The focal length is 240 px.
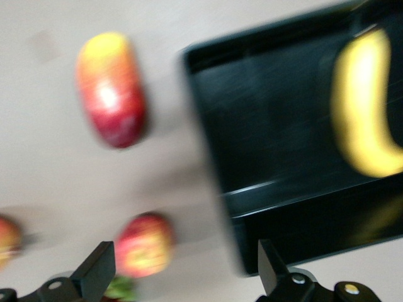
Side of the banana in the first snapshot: right.
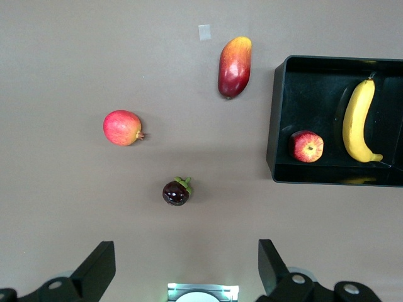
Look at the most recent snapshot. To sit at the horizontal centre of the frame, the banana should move left.
